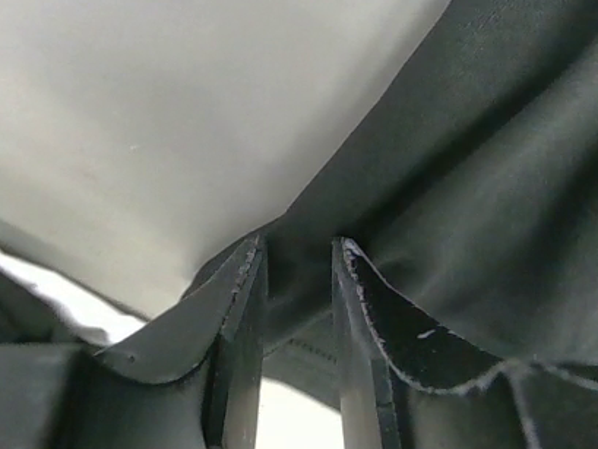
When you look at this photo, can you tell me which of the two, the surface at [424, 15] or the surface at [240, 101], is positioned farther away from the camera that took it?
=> Between the surface at [424, 15] and the surface at [240, 101], the greater distance from the camera belongs to the surface at [240, 101].
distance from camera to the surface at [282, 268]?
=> The surface at [282, 268] lies at roughly 161 mm from the camera.
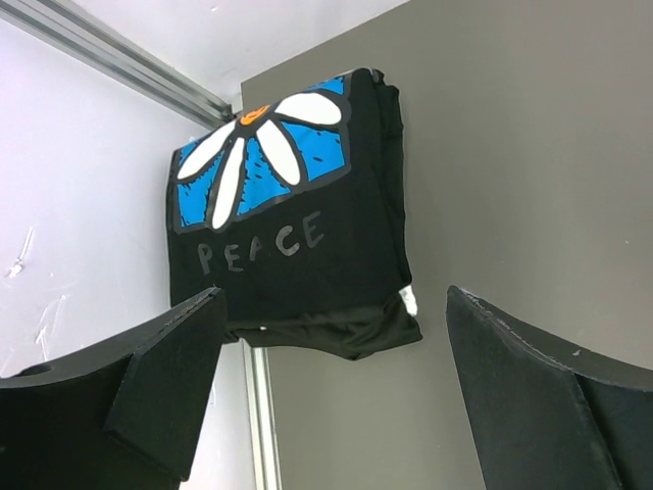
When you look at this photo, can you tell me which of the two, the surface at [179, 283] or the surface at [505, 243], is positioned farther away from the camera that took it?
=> Between the surface at [179, 283] and the surface at [505, 243], the greater distance from the camera belongs to the surface at [179, 283].
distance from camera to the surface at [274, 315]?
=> The surface at [274, 315] lies at roughly 354 mm from the camera.
